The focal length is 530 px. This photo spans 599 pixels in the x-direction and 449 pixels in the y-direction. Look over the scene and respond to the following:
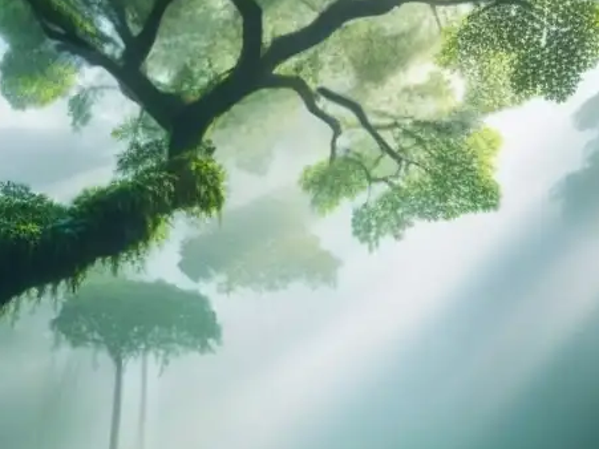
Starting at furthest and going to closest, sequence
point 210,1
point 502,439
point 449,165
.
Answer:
point 502,439
point 210,1
point 449,165

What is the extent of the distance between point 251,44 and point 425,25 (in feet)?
16.9

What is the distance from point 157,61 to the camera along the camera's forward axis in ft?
38.7

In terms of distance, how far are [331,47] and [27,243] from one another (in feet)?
24.3

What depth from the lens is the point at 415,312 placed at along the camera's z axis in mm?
37061

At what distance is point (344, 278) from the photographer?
5444cm

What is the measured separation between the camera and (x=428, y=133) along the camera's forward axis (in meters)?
9.10

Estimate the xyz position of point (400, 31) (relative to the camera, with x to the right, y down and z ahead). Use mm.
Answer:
(1851, -3907, 11361)

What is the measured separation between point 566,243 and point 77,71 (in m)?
28.4

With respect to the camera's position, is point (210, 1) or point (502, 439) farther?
point (502, 439)

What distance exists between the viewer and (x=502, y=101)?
923cm

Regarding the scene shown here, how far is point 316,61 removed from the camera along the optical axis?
1012cm

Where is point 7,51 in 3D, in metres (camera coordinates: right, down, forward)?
(-5.49, -3.25, 9.02)

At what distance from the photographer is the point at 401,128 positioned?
9036 mm

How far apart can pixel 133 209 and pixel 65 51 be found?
13.6 feet

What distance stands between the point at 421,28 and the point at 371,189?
3.86m

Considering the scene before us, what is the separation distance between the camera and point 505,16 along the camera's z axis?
25.0 ft

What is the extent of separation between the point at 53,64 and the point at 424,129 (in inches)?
255

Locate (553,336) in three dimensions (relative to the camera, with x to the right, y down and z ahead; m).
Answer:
(11.04, 5.14, 27.04)

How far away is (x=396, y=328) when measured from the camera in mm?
37332

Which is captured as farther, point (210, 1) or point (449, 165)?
point (210, 1)

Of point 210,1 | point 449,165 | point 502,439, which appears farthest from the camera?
point 502,439

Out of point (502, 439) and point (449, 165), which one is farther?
point (502, 439)
